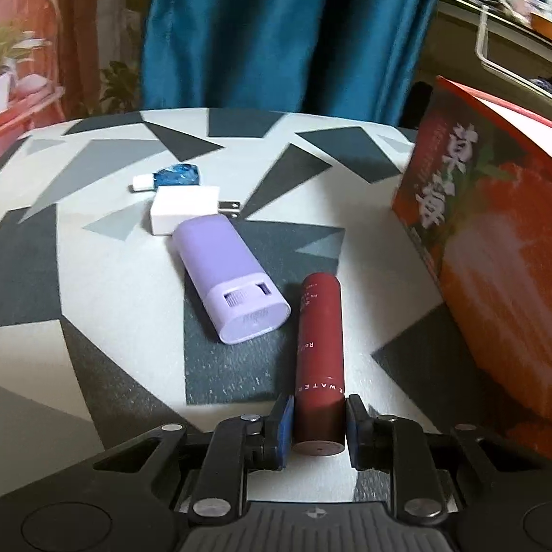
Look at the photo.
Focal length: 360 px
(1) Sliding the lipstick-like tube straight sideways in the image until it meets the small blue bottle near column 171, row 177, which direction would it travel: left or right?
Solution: left
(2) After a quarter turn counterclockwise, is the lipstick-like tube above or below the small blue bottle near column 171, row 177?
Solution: above
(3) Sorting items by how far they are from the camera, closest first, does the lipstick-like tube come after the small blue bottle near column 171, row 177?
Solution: no
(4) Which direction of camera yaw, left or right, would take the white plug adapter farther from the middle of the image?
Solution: right
